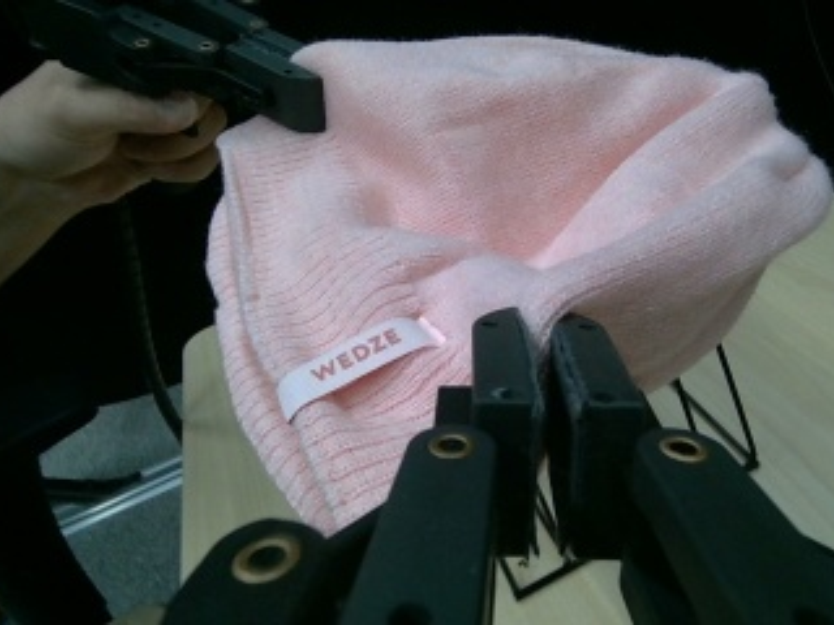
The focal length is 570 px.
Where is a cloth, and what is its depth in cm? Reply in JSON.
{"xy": [551, 175], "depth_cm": 18.3}
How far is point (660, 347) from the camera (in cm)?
15.5
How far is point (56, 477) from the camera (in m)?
1.301
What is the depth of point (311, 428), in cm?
12.7
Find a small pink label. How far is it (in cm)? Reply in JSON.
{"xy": [394, 337], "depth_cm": 14.6}
